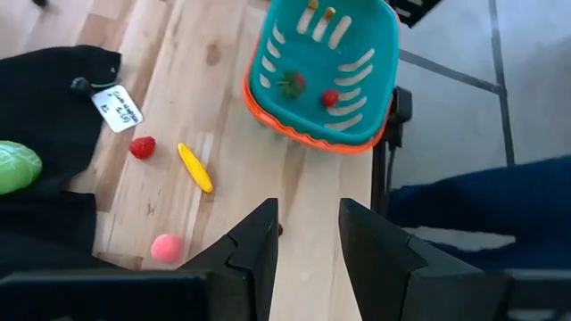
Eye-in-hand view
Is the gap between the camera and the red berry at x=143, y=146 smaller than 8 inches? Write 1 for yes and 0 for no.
0
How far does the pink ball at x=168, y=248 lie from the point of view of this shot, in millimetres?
The pink ball at x=168, y=248 sits about 299 millimetres away.
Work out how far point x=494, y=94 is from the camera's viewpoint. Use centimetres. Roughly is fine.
That's 190 centimetres.
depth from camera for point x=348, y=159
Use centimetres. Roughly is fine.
That's 42 centimetres.
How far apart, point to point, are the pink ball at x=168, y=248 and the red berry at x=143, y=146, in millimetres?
The distance is about 114 millimetres.
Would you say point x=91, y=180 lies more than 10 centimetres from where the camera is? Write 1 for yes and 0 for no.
1
